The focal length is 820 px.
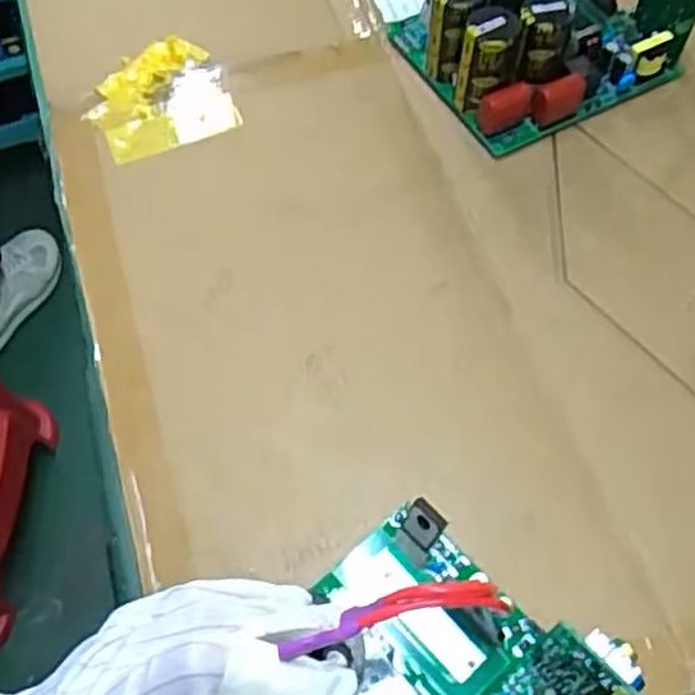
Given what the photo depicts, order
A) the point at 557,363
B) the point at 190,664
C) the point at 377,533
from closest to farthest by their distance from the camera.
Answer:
the point at 190,664 → the point at 377,533 → the point at 557,363

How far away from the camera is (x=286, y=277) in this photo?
0.423 meters

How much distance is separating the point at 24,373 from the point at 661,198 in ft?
3.489

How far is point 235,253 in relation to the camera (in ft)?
1.426

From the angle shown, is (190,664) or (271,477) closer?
(190,664)

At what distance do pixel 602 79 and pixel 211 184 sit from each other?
236 mm

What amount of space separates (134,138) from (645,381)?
1.011 feet

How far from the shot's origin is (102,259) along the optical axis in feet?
1.432

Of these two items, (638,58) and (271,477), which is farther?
(638,58)

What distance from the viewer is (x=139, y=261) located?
0.435 meters

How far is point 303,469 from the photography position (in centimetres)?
37.0

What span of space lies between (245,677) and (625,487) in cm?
19.9

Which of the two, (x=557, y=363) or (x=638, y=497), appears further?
(x=557, y=363)

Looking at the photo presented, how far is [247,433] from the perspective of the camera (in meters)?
0.382

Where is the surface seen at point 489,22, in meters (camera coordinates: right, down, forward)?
(0.075, -0.171, 0.440)

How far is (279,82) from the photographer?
19.63 inches

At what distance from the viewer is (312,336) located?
406 mm

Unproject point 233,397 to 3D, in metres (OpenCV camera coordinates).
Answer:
(-0.055, 0.024, 0.393)

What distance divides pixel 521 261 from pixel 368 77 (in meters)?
0.152

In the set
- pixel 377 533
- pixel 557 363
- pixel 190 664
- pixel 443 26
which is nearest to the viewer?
pixel 190 664

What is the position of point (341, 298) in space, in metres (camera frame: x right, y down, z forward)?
(-0.003, -0.025, 0.415)

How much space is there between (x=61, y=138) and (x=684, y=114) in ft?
1.198

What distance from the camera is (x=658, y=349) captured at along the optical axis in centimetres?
40.2
